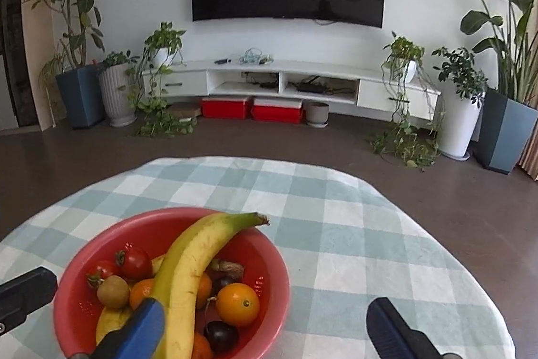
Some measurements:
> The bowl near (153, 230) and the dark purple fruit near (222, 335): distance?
13.2 cm
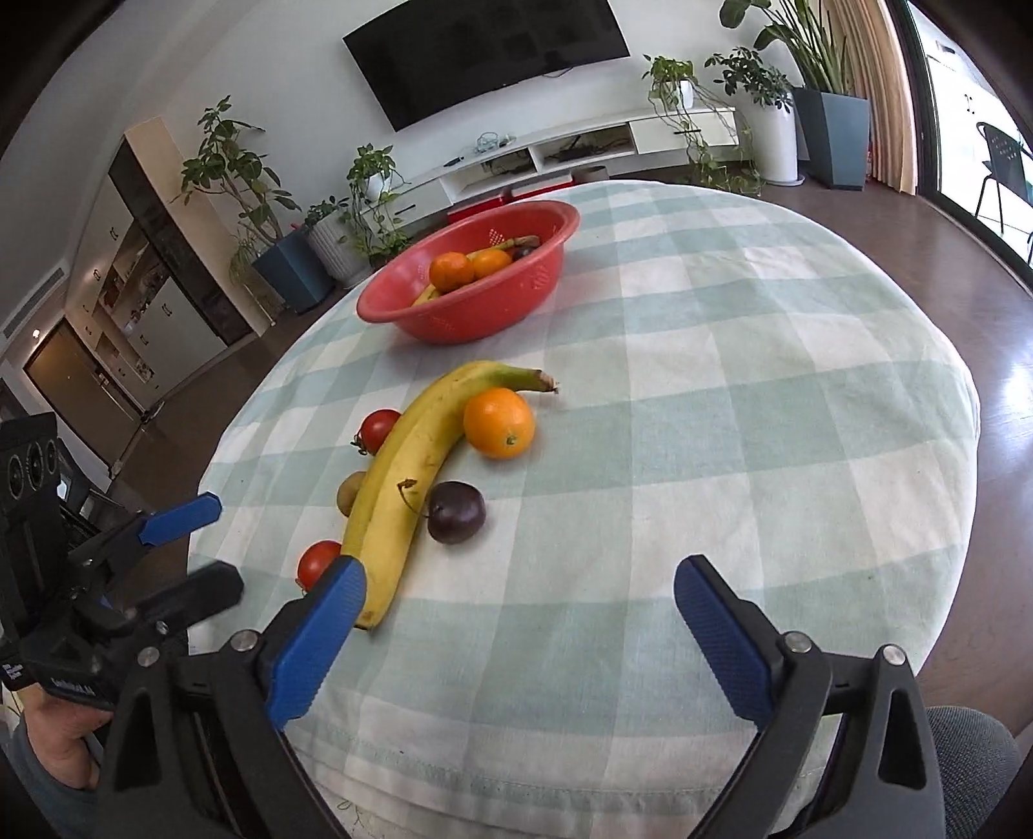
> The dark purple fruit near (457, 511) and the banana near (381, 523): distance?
3.6 cm
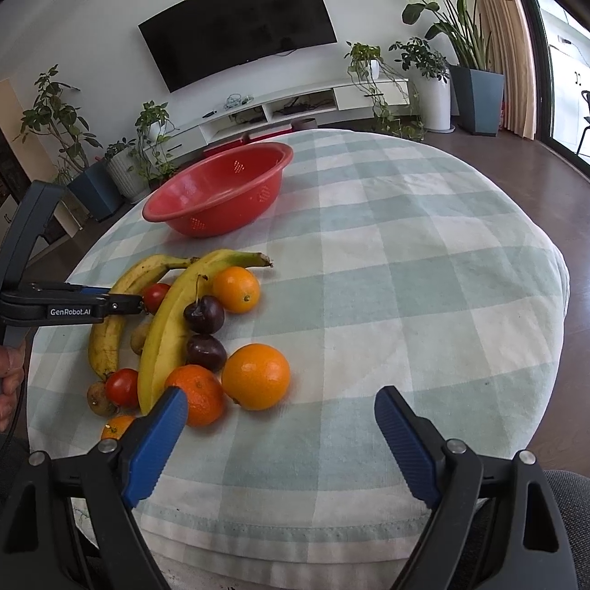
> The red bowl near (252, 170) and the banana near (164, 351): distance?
29.4 cm
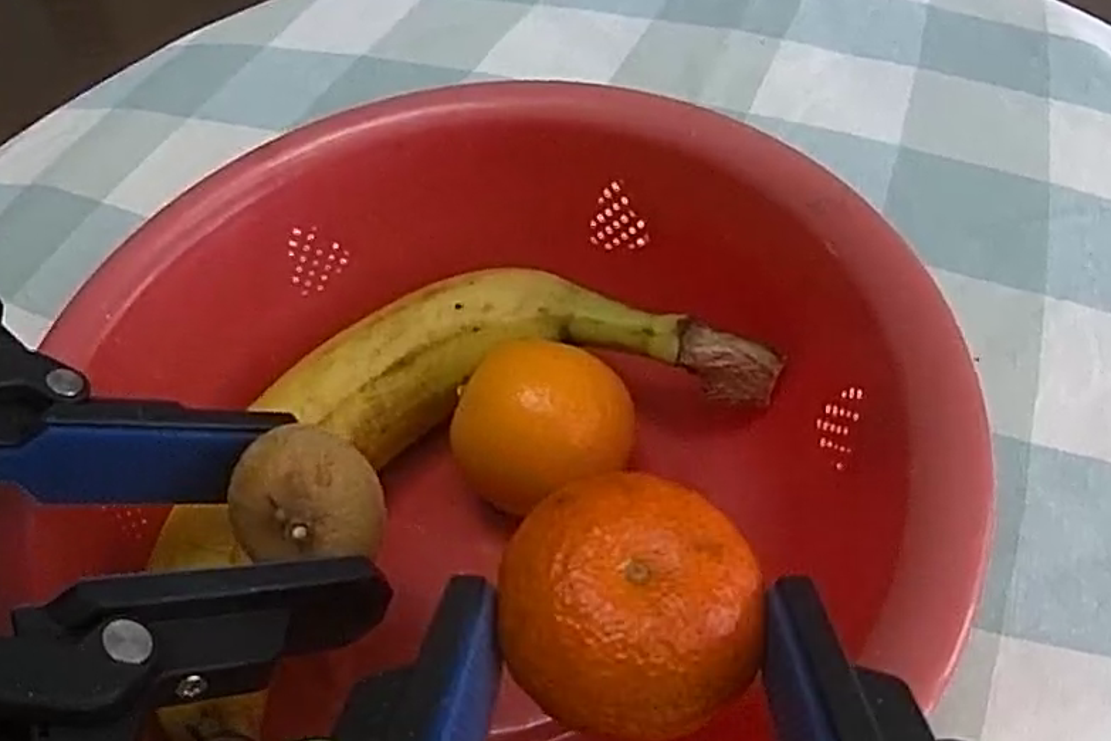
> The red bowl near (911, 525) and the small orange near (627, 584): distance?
5.1 cm
